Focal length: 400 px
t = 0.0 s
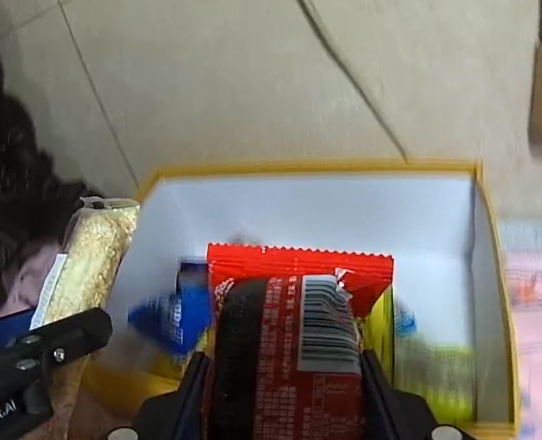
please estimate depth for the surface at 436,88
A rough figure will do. Approximately 14 inches
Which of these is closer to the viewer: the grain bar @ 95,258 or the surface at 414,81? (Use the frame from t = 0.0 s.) The grain bar @ 95,258
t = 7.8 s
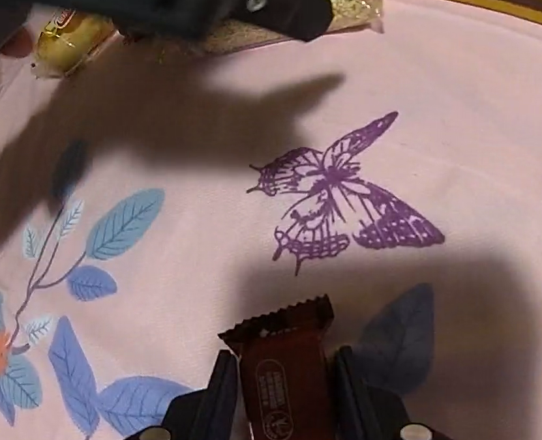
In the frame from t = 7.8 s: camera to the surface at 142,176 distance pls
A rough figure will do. Approximately 7 inches
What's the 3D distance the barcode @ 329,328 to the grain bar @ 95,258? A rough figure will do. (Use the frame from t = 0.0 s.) Approximately 5 inches
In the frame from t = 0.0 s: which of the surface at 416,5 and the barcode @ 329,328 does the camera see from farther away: The surface at 416,5
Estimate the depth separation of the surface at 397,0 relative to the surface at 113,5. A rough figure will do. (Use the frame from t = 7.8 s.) Approximately 5 inches
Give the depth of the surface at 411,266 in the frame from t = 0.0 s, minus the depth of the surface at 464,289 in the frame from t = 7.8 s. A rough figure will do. 10 inches
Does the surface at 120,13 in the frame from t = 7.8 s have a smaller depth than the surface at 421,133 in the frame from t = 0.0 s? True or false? True
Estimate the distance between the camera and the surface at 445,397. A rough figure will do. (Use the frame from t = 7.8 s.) Approximately 4 inches
